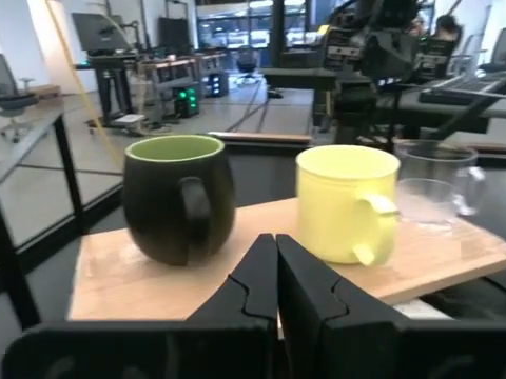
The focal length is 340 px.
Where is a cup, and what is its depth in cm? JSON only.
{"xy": [179, 185], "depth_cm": 27.0}
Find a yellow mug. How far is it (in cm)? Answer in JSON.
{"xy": [348, 211], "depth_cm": 27.9}
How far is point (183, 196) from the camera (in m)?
0.261
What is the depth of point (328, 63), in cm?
50.9
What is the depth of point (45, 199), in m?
2.746
